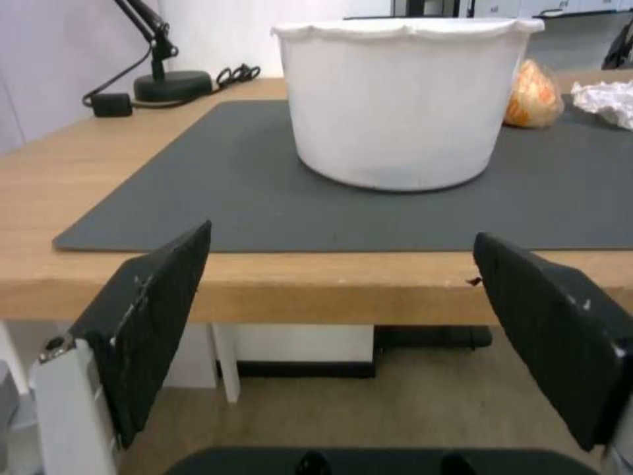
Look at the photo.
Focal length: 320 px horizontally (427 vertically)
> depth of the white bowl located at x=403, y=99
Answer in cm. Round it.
21 cm from the camera.
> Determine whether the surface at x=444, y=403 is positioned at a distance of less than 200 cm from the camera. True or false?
true
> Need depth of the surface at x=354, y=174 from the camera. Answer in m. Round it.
0.25 m from the camera.
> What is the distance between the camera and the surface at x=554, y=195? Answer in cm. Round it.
Roughly 25 cm.
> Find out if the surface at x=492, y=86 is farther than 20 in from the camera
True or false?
false
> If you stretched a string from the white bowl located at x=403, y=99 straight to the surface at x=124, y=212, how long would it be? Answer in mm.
~211 mm
